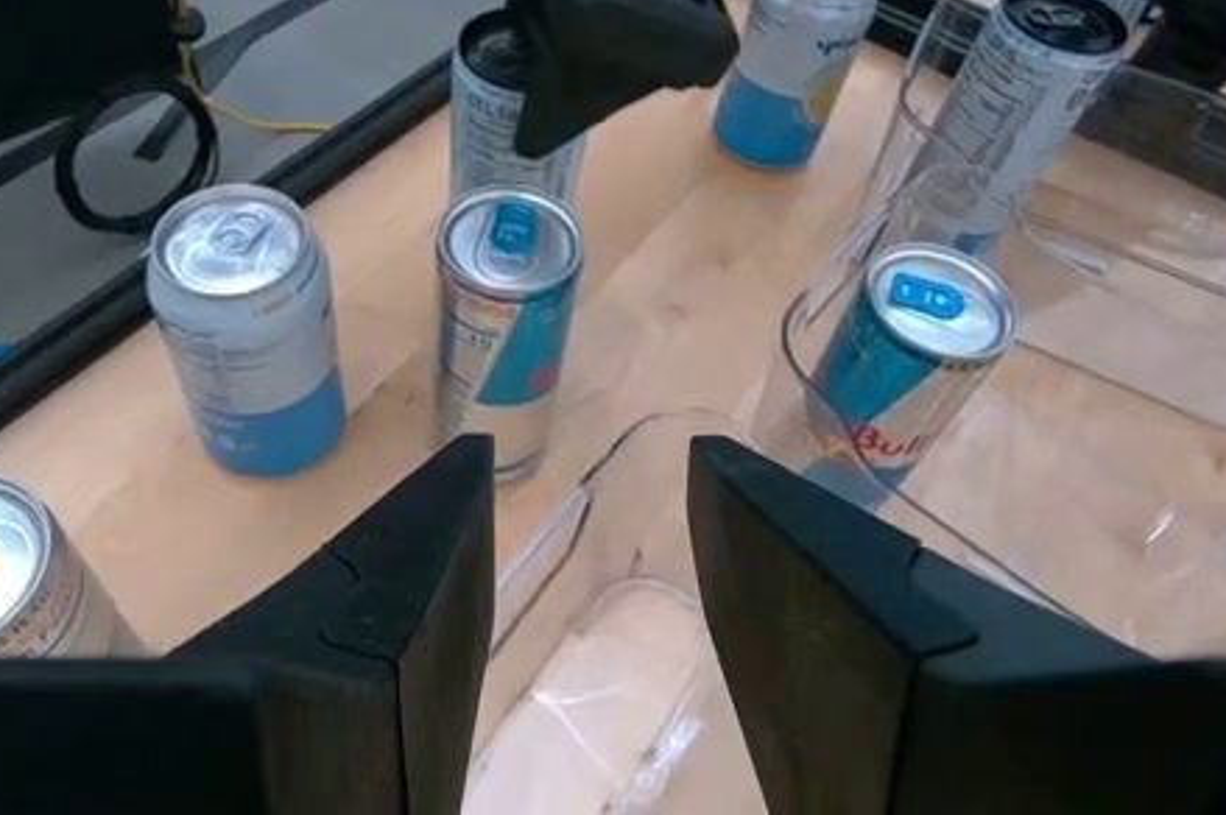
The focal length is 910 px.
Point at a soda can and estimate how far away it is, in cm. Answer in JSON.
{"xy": [241, 266], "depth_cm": 31.5}
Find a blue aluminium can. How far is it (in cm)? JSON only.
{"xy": [811, 15], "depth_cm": 47.5}
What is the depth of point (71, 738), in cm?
3.5
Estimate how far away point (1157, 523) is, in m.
0.425
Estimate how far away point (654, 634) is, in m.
0.370
